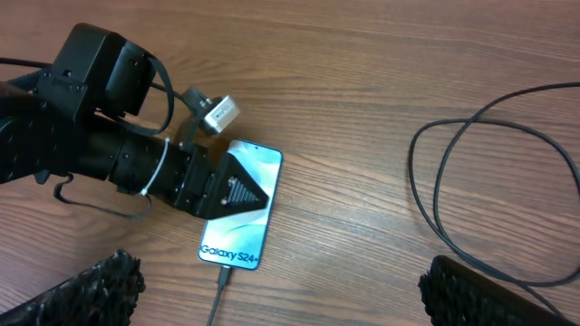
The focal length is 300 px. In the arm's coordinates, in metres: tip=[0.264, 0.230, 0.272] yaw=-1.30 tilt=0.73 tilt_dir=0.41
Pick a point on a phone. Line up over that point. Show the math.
Phone: pixel (232, 241)
Where the gripper would land: (317, 256)
Error right in the image ≈ -0.104 m
Error up in the image ≈ 0.017 m
Image right, in the arm's axes = (cos(yaw), sin(yaw)) = (cos(-1.30), sin(-1.30)) = (0.267, -0.964)
Image up, in the arm's axes = (-sin(yaw), cos(yaw)) = (0.964, 0.267)
Move = error right × image right + error up × image up = -0.104 × (0.267, -0.964) + 0.017 × (0.964, 0.267) = (-0.011, 0.105) m
Goal = tip + move = (0.264, 0.230) + (-0.011, 0.105) = (0.253, 0.335) m
Length of the move = √((-0.011)² + 0.105²) = 0.106 m
Lined up before the move (within 0.02 m)? 0.106 ≥ 0.02, so no
